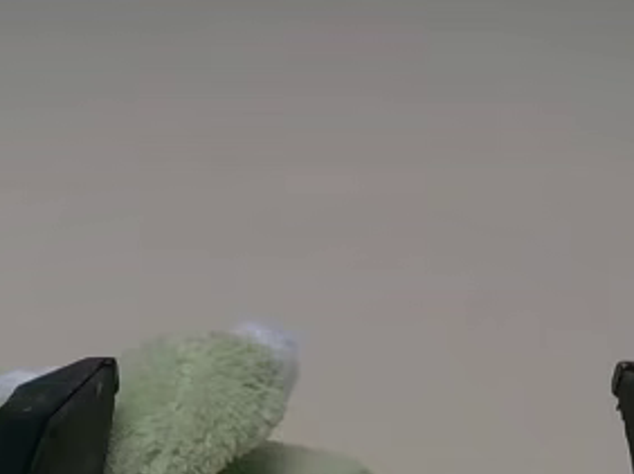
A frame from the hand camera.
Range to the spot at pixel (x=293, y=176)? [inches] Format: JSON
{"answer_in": 14}
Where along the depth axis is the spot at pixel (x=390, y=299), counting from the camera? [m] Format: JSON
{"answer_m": 0.27}
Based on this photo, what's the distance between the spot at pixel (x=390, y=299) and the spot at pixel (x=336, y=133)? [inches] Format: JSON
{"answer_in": 6}
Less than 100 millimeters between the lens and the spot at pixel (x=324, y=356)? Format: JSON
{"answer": false}
